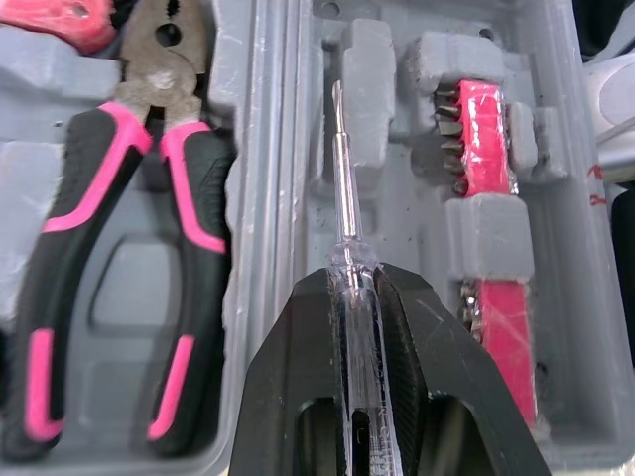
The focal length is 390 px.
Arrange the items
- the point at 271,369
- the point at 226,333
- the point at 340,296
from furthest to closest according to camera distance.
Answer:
the point at 226,333, the point at 340,296, the point at 271,369

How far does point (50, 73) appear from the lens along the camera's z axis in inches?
4.90

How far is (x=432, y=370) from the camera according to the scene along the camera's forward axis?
60 millimetres

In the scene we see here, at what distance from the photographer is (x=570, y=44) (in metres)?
0.158

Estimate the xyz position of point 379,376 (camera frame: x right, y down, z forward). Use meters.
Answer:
(0.012, 0.027, 0.076)

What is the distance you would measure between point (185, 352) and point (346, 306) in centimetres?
5.1

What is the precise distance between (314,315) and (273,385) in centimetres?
1.6

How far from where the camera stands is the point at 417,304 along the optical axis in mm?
74

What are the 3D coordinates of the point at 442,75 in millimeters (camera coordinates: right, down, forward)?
(46, -61, 146)

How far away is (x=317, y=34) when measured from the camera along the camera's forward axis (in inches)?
5.76

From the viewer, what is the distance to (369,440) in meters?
0.070

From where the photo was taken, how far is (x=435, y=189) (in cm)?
14.3

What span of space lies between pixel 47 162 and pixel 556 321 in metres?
0.177

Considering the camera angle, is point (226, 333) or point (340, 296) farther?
point (226, 333)

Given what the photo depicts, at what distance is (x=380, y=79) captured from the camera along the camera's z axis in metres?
0.143

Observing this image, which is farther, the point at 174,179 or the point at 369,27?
the point at 369,27

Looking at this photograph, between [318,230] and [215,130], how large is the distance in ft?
0.157

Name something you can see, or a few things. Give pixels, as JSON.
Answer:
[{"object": "clear-handled screwdriver", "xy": [341, 169]}]
